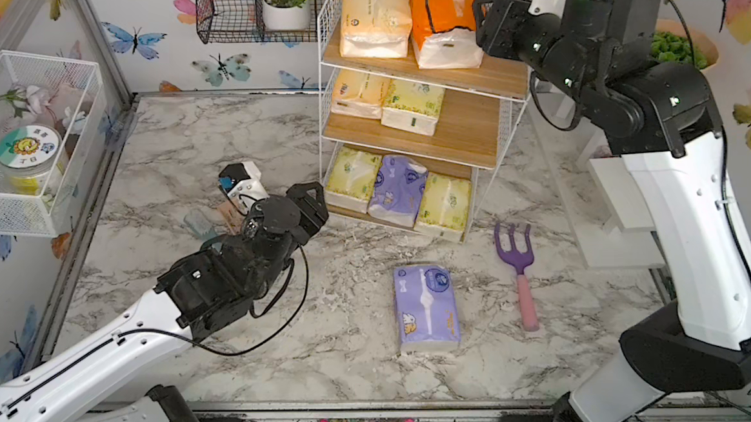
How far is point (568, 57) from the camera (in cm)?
46.4
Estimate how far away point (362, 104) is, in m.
0.83
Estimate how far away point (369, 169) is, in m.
1.02
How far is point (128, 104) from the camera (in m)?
1.24
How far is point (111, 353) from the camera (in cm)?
45.8
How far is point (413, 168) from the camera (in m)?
1.04
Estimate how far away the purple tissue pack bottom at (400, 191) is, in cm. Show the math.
Edges: (374, 184), (425, 198)
True span: about 10.6 cm
Apparent span = sqrt((425 - 374)^2 + (198 - 184)^2) = 53 px
Focal length: about 490 px
Distance from the camera = focal length * true span / apparent span = 490 * 10.6 / 53 = 98.0 cm
